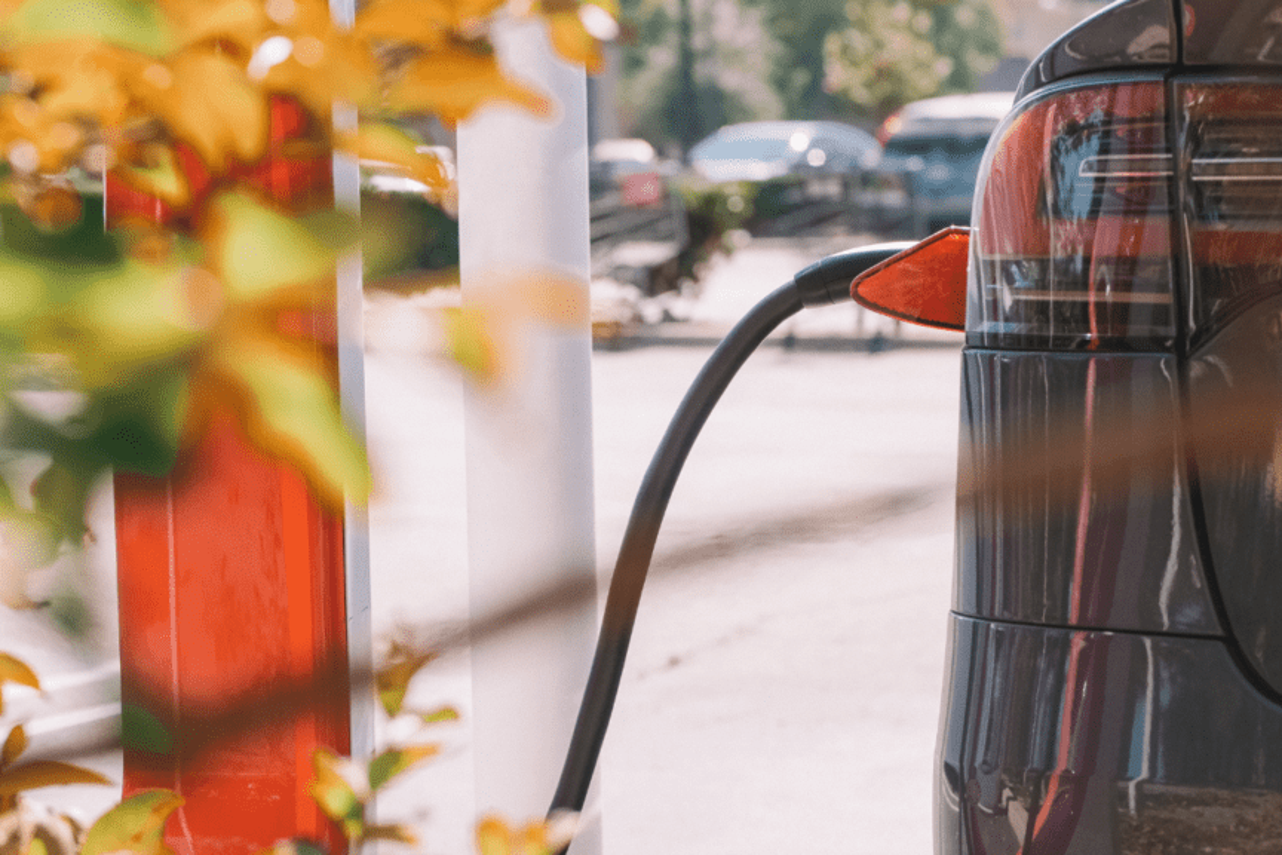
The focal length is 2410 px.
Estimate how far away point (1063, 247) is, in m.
1.830
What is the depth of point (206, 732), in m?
1.313
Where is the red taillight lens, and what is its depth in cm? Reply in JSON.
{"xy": [1076, 224], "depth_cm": 182.2}
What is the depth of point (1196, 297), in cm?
178.0
